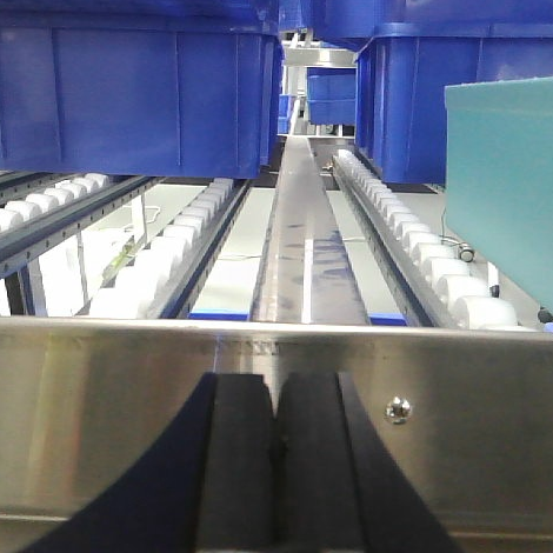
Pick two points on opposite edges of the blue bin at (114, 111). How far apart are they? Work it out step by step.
Real size ≈ 18.2 cm
Opposite edges: (112, 173), (119, 16)
Apparent size = √((119 − 112)² + (173 − 16)²) = 157 px
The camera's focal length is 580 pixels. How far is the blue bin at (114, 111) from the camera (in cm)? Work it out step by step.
Distance from the camera = focal length × real size / apparent size = 580 × 18.2 / 157 = 67.2 cm
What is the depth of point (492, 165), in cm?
36.4
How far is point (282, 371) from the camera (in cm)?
19.8
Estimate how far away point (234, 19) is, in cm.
60.2
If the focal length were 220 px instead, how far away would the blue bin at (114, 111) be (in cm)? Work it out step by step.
Distance from the camera = focal length × real size / apparent size = 220 × 18.2 / 157 = 25.5 cm
